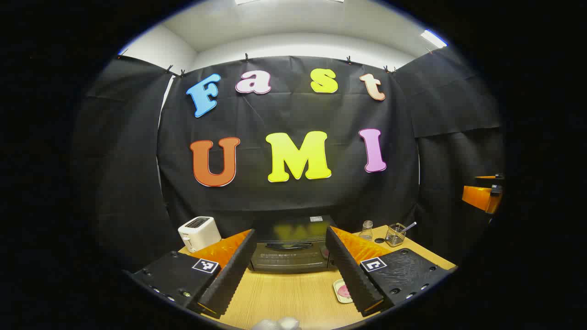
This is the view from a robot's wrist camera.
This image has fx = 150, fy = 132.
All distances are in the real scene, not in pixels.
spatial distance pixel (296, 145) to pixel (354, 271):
74.7 cm
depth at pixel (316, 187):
76.0 cm
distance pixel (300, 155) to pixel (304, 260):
57.0 cm
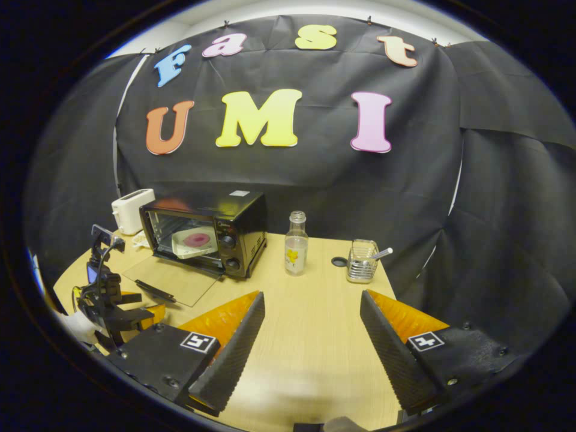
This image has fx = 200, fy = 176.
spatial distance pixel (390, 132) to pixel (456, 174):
37.6 cm
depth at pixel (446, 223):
64.5 cm
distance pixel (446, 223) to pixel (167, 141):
134.7 cm
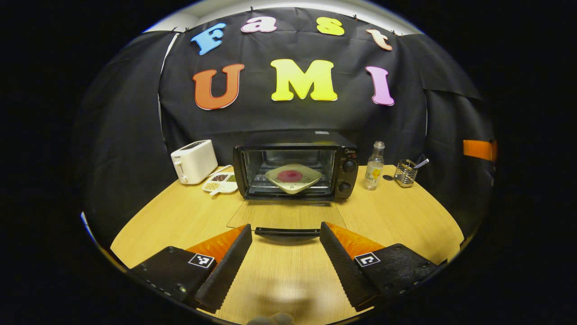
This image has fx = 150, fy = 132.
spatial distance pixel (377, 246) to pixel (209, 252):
13.1 cm
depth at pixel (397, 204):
35.2 cm
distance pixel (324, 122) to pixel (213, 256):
72.0 cm
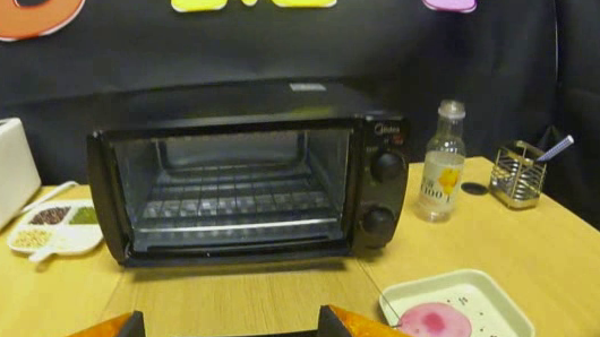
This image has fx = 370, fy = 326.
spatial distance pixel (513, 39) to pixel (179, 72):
84.0 cm
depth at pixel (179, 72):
63.7 cm
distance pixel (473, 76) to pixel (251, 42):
54.1 cm
